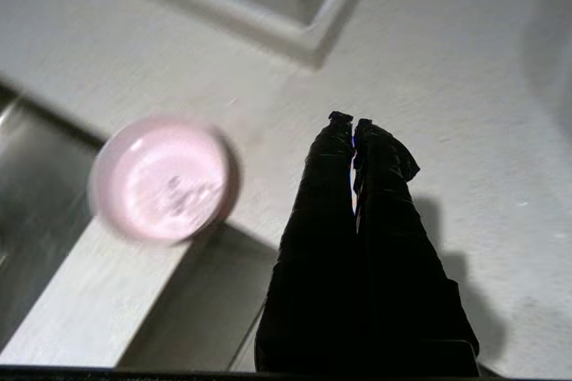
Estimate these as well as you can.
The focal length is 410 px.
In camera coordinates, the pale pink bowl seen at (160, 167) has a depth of 37.8 centimetres.
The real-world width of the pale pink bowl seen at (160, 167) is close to 12.5 centimetres.
